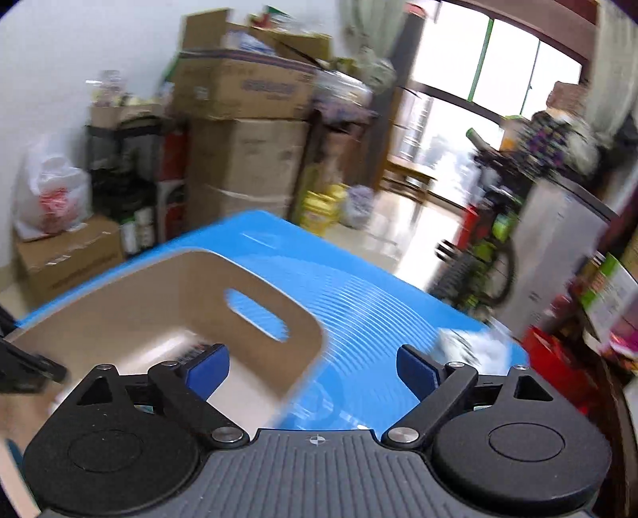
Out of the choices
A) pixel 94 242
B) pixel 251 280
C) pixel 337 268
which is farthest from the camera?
pixel 94 242

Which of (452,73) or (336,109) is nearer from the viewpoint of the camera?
(336,109)

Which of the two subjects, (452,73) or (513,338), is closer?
(513,338)

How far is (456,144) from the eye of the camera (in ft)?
8.425

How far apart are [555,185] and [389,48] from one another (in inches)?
50.05

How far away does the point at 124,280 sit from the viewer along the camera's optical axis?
25.7 cm

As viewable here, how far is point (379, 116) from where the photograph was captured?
5.914ft

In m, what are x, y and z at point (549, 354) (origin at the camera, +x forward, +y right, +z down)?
(0.756, 0.775, 0.247)

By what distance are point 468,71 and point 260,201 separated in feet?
8.599

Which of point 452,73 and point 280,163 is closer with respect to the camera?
point 280,163

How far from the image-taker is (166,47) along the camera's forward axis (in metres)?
0.935

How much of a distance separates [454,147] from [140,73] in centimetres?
278.8

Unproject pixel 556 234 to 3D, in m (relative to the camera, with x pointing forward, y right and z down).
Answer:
(0.982, 1.042, -0.204)

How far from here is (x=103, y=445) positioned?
4.4cm

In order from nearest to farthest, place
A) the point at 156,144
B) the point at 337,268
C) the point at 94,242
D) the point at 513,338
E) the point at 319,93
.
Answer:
the point at 337,268, the point at 94,242, the point at 156,144, the point at 319,93, the point at 513,338

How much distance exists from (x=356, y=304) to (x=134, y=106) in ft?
3.123

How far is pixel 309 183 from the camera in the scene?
1.476m

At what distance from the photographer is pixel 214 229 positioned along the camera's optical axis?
0.584m

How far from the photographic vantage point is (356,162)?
6.319 ft

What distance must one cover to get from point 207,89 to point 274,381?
840 millimetres

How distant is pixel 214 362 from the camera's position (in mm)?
111

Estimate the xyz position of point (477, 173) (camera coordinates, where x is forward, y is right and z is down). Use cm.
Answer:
(258.7, 162.3, -109.2)

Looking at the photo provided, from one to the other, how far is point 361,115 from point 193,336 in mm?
1492
